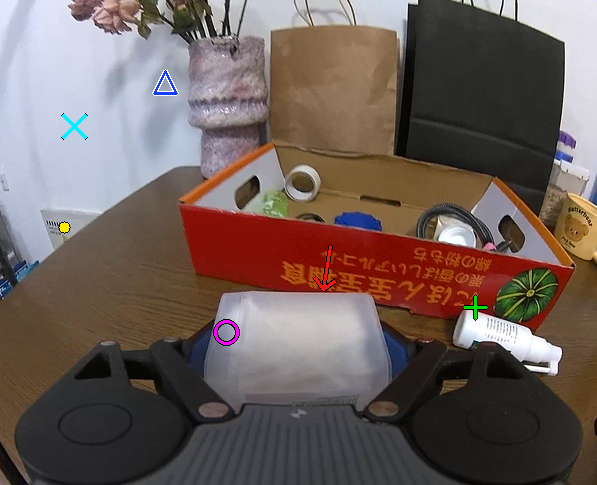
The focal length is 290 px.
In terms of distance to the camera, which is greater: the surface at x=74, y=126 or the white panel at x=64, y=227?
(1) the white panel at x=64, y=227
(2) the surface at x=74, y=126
(1)

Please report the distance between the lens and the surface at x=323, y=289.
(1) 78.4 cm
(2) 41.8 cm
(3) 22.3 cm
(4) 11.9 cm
(3)

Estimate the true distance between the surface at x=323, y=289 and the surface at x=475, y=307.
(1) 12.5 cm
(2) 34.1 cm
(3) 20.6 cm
(1)

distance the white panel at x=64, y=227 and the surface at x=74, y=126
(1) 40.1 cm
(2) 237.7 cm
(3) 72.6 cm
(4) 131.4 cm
(1)

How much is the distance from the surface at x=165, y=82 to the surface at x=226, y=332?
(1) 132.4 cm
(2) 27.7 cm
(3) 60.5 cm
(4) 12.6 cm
(3)

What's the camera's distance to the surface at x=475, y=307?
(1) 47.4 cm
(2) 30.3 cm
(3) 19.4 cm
(3)

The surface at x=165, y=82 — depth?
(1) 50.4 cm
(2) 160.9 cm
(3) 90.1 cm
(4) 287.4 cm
(1)

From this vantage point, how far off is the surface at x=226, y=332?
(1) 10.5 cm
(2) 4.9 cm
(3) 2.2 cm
(1)

